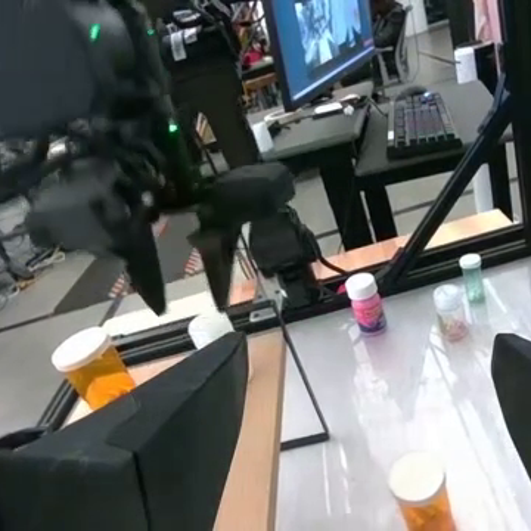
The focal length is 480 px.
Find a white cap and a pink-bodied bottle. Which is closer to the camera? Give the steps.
White cap: pixel (86, 344), depth ≈ 38.2 cm
Pink-bodied bottle: pixel (362, 282), depth ≈ 61.2 cm
Compare the depths: 38.2 < 61.2
Closer to the camera: white cap
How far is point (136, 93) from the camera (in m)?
0.282
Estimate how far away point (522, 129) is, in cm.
60.2
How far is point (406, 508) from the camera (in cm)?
36.0
